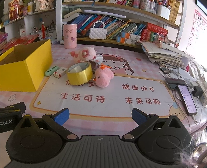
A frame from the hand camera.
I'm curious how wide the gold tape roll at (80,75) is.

about 8.4 cm

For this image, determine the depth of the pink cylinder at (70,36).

about 52.5 cm

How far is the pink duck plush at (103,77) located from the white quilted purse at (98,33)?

about 47.8 cm

